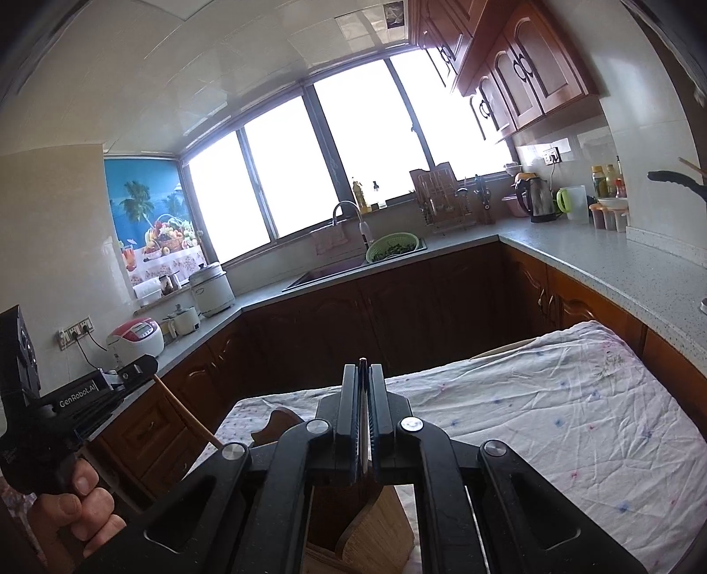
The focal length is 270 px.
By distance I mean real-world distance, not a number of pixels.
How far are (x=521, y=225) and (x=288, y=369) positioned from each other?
5.003ft

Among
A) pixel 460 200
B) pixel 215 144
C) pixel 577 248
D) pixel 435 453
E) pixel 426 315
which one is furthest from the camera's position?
pixel 215 144

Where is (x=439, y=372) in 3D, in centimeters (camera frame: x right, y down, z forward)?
(13.8, 11.9, 44.4)

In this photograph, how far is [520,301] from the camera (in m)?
1.021

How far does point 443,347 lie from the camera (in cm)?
135.0

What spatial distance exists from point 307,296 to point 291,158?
1.234 metres

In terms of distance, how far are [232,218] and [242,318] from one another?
1119mm

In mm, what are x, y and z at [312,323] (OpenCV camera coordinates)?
(-250, 108, 1434)

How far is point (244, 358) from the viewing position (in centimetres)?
141.3

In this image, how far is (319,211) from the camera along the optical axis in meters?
1.990

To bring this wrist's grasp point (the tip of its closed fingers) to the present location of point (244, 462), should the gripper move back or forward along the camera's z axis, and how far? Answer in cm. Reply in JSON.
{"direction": "back", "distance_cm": 6.9}

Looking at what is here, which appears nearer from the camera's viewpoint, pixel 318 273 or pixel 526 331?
pixel 526 331

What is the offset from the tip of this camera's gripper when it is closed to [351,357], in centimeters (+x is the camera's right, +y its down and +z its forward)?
(-4.1, 26.0, 134.2)

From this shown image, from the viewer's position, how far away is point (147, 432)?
0.714 metres

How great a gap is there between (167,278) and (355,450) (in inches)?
79.44

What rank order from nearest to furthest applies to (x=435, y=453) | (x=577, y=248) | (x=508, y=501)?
(x=508, y=501), (x=435, y=453), (x=577, y=248)

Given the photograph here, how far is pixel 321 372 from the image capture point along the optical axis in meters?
1.545

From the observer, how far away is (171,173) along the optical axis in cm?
180.8

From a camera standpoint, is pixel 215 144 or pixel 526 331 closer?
pixel 526 331

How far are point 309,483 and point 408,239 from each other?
1506 mm

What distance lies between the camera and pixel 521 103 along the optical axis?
2.556 feet

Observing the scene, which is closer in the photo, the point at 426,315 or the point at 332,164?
the point at 426,315

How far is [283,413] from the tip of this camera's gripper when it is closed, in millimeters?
88

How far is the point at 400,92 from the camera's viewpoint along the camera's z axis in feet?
5.064

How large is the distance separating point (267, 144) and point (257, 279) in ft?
3.693

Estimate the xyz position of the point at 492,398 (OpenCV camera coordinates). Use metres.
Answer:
(0.193, 0.139, 0.345)

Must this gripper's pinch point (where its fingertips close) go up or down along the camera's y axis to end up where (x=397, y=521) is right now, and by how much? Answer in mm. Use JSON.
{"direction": "down", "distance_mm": 129}
